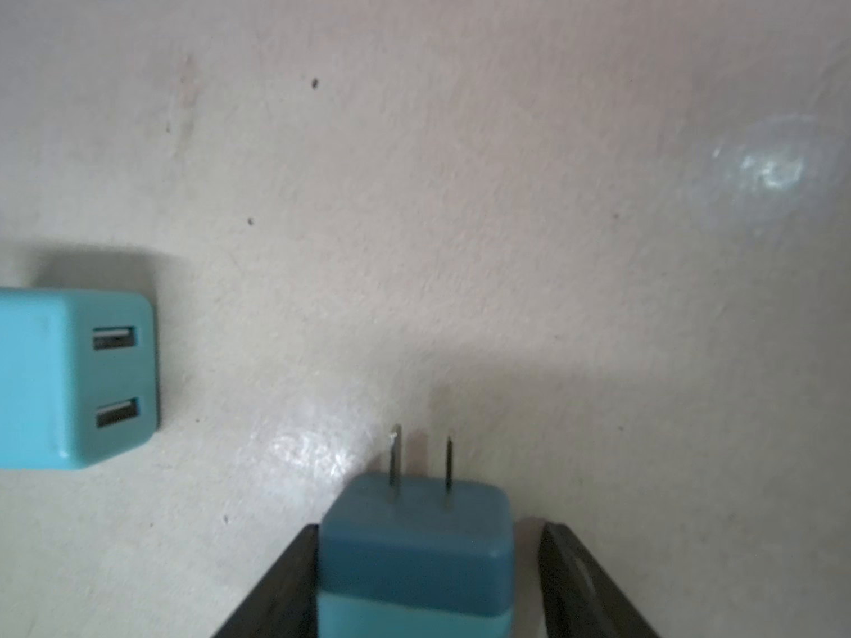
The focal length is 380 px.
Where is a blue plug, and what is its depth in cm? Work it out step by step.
Position in the image: (415, 556)
Endpoints: (318, 550), (513, 550)
Size in the image = 513 - 318 = 195 px
Actual size ≈ 4.0 cm
Depth = focal length × actual size / size in the image = 380 × 4.0 / 195 = 7.8 cm
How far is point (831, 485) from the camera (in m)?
0.089
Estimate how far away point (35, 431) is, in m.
0.085
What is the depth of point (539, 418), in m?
0.096
